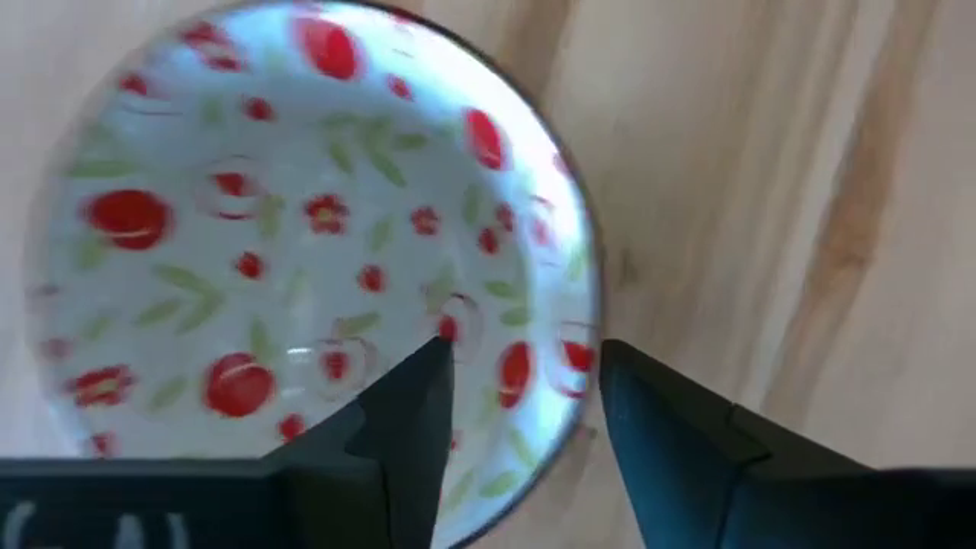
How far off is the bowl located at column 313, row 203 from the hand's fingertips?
7.4 cm
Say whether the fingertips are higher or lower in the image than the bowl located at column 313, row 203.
lower
